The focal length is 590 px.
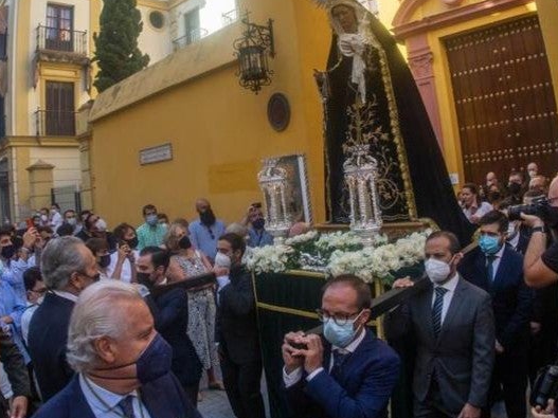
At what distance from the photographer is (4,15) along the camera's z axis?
81.6 feet

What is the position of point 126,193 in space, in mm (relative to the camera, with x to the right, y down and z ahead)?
(-3537, -407, 13611)

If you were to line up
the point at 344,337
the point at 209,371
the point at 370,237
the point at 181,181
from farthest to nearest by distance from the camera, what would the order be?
the point at 181,181, the point at 209,371, the point at 370,237, the point at 344,337

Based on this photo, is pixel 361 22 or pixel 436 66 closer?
pixel 361 22

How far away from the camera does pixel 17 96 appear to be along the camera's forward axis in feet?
78.2

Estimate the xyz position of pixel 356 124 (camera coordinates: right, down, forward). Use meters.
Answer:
(0.80, -0.90, 6.13)

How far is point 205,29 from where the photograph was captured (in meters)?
25.2

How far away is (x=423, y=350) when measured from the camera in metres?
3.94

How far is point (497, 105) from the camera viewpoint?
956 centimetres

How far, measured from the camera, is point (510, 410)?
4544 millimetres

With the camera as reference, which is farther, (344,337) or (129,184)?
(129,184)

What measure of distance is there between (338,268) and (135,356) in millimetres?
2327

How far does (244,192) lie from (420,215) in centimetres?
488

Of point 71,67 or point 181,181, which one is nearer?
point 181,181

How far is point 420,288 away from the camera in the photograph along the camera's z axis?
13.3ft

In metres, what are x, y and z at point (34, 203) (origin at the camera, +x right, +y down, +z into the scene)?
(-9.67, -0.27, 23.15)

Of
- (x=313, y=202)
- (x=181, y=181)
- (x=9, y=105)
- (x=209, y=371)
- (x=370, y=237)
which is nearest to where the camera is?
(x=370, y=237)

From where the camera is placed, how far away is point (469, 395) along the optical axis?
146 inches

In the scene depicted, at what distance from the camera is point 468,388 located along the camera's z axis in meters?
3.78

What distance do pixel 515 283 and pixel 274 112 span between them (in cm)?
542

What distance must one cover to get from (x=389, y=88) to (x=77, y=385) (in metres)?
4.50

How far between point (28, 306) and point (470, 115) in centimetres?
752

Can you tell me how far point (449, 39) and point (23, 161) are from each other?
18.9m
